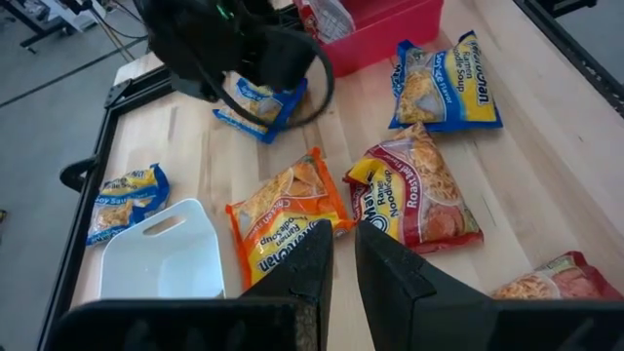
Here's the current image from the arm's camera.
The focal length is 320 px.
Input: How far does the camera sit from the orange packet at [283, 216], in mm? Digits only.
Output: 348
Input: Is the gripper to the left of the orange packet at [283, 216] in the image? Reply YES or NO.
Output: NO
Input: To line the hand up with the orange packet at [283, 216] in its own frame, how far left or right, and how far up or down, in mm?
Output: 46 to the left, 103 down
